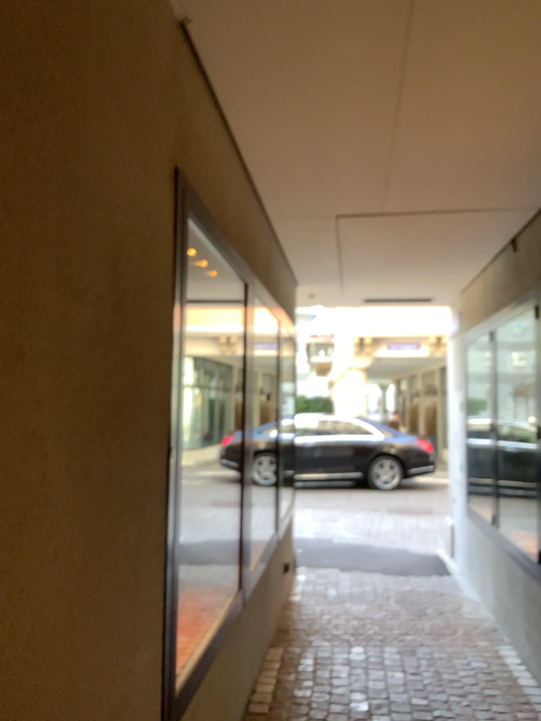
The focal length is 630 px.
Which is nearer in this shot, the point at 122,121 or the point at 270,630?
the point at 122,121

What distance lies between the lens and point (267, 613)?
12.2 ft

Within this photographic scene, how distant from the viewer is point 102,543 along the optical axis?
1299mm

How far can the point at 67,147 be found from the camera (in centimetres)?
113

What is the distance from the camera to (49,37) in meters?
1.06

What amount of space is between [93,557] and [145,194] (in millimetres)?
858

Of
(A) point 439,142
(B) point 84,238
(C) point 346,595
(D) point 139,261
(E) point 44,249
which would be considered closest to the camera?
(E) point 44,249

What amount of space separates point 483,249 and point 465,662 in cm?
263

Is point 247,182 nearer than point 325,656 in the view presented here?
Yes

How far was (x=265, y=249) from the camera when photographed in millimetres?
3583

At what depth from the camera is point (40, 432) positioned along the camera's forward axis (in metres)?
1.05

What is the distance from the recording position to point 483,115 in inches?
92.0

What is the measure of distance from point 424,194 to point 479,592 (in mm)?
3000

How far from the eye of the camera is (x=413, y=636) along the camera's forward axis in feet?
13.2

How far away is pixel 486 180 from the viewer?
300 centimetres

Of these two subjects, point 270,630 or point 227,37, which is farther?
point 270,630

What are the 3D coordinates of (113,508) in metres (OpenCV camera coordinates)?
(-0.34, 0.32, 1.36)

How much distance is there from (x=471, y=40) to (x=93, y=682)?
1.96 m

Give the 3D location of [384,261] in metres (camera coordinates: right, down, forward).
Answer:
(0.88, -0.77, 4.89)

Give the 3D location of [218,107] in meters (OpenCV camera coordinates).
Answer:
(-0.19, -0.94, 2.33)

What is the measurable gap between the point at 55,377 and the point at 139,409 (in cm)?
44

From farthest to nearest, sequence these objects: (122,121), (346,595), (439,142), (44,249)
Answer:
(346,595) → (439,142) → (122,121) → (44,249)

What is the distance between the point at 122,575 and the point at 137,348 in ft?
1.70
